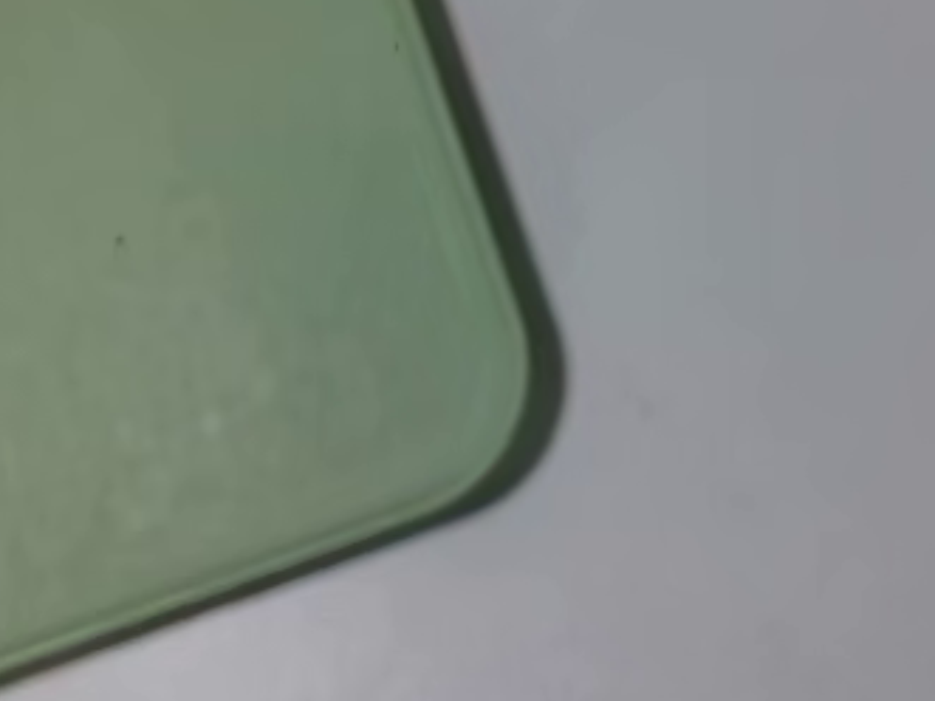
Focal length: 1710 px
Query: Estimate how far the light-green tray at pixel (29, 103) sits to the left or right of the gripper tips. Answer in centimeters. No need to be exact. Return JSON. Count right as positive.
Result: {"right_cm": -14}
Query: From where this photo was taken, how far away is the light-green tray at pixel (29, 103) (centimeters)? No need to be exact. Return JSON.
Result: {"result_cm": 41}
